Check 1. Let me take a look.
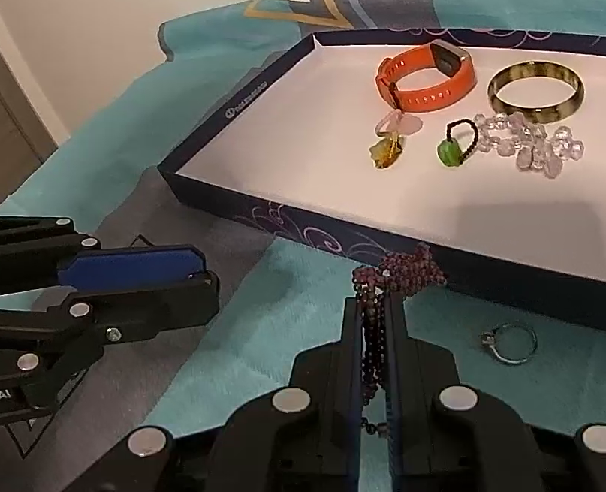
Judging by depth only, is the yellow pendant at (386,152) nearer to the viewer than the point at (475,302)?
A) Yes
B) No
B

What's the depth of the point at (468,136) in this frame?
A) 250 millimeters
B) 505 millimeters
A

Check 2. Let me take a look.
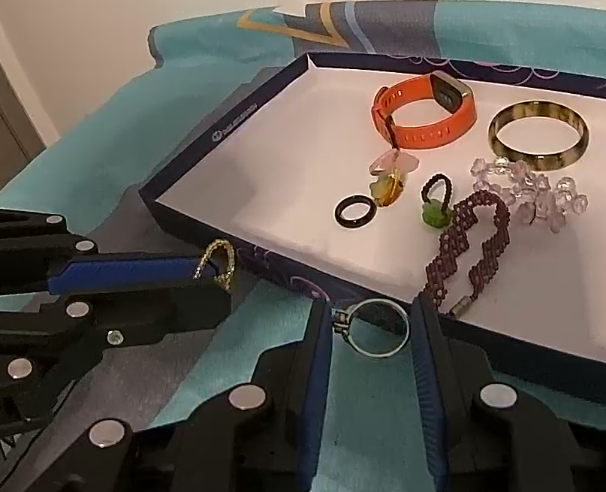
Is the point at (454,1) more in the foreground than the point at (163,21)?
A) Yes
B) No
A

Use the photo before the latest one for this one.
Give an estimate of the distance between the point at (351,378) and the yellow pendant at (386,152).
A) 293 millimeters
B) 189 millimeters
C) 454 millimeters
B

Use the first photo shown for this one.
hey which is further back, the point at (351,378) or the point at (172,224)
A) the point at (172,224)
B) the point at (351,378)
A

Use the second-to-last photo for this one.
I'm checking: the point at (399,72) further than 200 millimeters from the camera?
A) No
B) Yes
B

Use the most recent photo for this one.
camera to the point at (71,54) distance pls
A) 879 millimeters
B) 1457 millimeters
A

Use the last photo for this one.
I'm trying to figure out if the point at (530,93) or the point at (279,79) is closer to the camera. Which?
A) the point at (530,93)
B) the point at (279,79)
A

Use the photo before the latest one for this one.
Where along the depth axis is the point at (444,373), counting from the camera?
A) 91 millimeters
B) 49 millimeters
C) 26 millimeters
A

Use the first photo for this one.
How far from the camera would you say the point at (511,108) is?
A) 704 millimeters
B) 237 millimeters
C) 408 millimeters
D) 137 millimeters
B

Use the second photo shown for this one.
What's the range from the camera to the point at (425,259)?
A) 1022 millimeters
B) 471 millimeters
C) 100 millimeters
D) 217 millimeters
D

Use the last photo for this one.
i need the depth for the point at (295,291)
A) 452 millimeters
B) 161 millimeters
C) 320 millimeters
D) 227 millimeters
D

